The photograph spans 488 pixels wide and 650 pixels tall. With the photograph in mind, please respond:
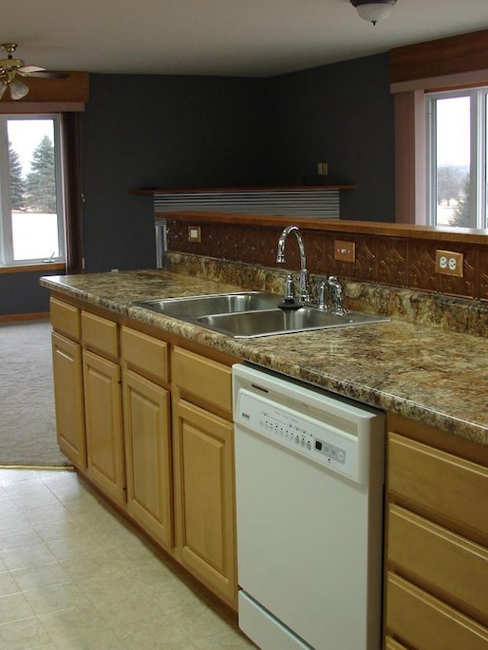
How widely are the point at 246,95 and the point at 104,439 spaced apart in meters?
6.41

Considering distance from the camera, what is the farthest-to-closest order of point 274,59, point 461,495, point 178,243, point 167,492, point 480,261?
point 274,59
point 178,243
point 167,492
point 480,261
point 461,495

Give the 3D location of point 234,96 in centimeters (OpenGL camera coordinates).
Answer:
(-11, 243, -912)

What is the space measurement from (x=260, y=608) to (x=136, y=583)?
2.42 feet

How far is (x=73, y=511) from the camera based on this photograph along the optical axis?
3681 millimetres

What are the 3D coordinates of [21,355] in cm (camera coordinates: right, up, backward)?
(-179, -24, -694)

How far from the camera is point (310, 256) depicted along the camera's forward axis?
3344 mm

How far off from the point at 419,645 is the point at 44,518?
2145 millimetres

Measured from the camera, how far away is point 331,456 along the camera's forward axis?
201 cm

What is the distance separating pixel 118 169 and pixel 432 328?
21.2 ft

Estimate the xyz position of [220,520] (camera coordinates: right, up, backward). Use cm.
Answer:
(-7, -59, -264)

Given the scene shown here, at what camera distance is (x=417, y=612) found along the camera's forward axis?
1836 millimetres

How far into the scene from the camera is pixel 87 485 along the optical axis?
398 centimetres

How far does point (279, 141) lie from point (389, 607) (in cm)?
772

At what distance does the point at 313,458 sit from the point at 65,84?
6921 mm

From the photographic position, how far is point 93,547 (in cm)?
334

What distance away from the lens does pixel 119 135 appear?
860cm

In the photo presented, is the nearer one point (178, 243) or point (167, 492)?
point (167, 492)

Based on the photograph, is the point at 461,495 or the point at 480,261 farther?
the point at 480,261

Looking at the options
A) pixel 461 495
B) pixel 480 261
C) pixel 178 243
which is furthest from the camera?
pixel 178 243

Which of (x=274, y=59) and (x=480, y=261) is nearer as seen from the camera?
(x=480, y=261)

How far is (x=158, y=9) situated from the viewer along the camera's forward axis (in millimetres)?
5160

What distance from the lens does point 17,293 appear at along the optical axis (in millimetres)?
8622
